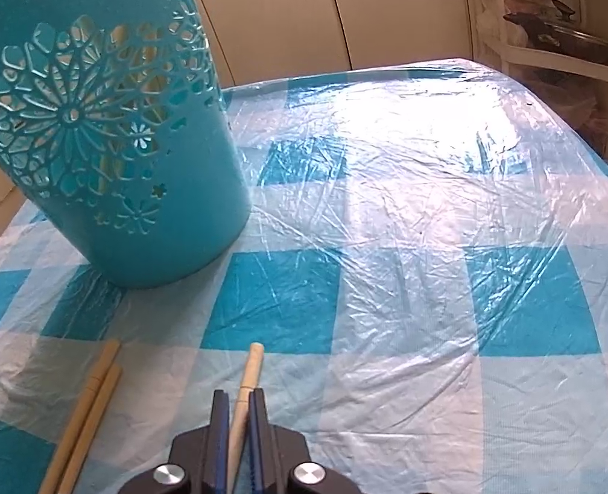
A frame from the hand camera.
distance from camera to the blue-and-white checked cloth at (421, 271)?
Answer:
6.0 in
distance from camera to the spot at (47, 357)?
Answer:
6.1 in
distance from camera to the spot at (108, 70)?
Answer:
4.2 in
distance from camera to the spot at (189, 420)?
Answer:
4.8 in
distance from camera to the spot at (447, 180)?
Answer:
7.6 in
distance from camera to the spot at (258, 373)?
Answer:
5.2 in
